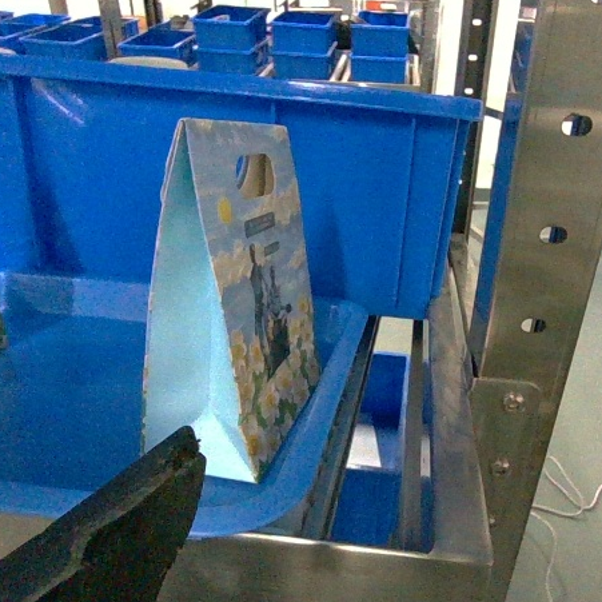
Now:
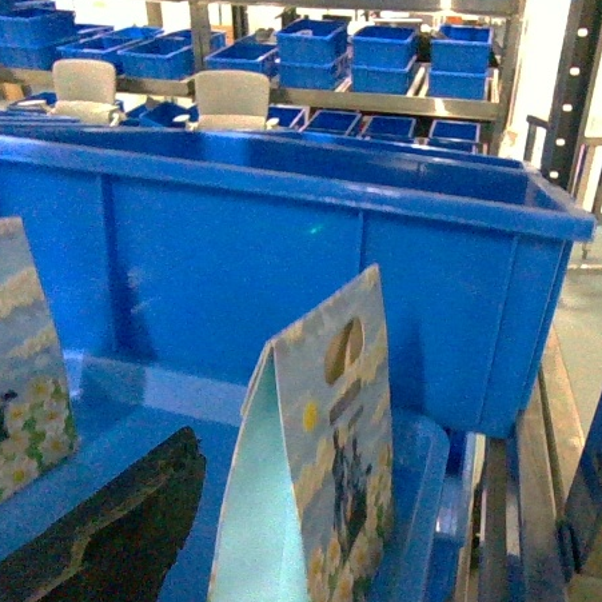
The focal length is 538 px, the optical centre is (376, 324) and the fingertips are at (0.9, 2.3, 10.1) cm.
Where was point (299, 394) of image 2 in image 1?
[213, 185]
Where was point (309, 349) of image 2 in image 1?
[219, 147]
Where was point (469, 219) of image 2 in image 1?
[373, 105]
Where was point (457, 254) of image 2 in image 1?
[364, 139]
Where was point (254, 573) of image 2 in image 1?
[186, 372]
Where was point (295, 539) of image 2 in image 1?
[216, 313]
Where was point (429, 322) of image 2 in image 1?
[343, 207]
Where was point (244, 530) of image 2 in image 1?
[174, 322]
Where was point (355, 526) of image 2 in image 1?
[278, 354]
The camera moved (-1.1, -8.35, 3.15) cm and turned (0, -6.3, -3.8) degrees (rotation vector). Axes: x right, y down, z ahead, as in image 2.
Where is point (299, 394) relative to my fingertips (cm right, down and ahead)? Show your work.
Match in image 1: (213, 185)
Lens distortion: small
With the camera's turn undone = (213, 185) rotated by (0, 6.3, 3.8) degrees = (285, 180)
Shift in y = 180 - 394 = -214 px
Pixels from centre = 180 - 324 = -144 px
Depth = (focal length × move down - pixels from centre × move ahead) / shift = (538 × (-8.35) - (-144) × 3.15) / (-214) = (-4492.3 - (-453.6)) / (-214) = -4038.7 / (-214) = 18.9 cm
Right of the camera = (x - centre x) × depth / focal length = (299 - 376) × 18.9 / 538 = -2.7 cm
Down from the camera = (y - centre y) × depth / focal length = (394 - 324) × 18.9 / 538 = 2.5 cm
Offset = (right, down, depth) - fingertips = (-2.7, 2.5, 18.9) - (0.9, 2.3, 10.1) = (-3.6, 0.2, 8.8) cm
Is that point where the fingertips would close? no
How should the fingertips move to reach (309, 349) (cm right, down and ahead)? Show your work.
Match in image 1: (219, 147)
Lens distortion: small
With the camera's turn undone = (219, 147) rotated by (0, 6.3, 3.8) degrees = (293, 143)
Shift in y = 143 - 349 = -206 px
Pixels from centre = 143 - 324 = -181 px
Depth = (focal length × move down - pixels from centre × move ahead) / shift = (538 × (-8.35) - (-181) × 3.15) / (-206) = (-4492.3 - (-570.15)) / (-206) = -3922.15 / (-206) = 19.0 cm
Right of the camera = (x - centre x) × depth / focal length = (309 - 376) × 19.0 / 538 = -2.4 cm
Down from the camera = (y - centre y) × depth / focal length = (349 - 324) × 19.0 / 538 = 0.9 cm
Offset = (right, down, depth) - fingertips = (-2.4, 0.9, 19.0) - (0.9, 2.3, 10.1) = (-3.3, -1.4, 8.9) cm
Is that point where the fingertips would close? no
